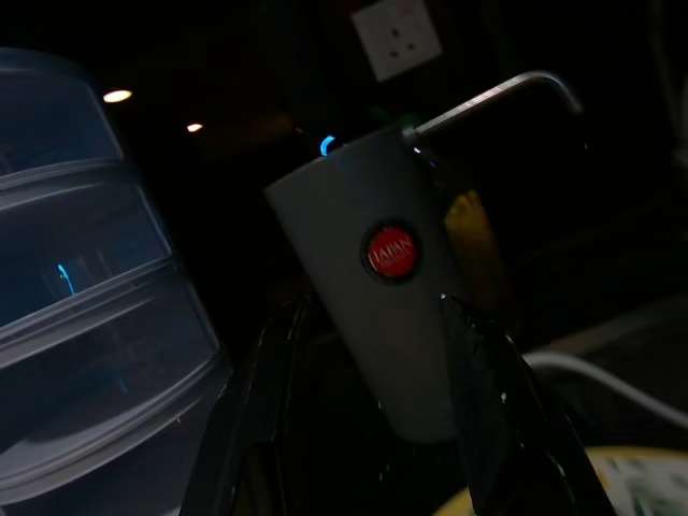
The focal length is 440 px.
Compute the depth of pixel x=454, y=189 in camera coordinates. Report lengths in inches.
approx. 18 inches
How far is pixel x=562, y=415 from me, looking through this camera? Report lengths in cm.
approx. 7 centimetres
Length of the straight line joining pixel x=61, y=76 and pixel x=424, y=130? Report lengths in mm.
approx. 315 millimetres
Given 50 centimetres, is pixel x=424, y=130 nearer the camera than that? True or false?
true
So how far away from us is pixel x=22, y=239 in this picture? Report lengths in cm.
approx. 35 centimetres
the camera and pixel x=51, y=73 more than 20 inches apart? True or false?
false
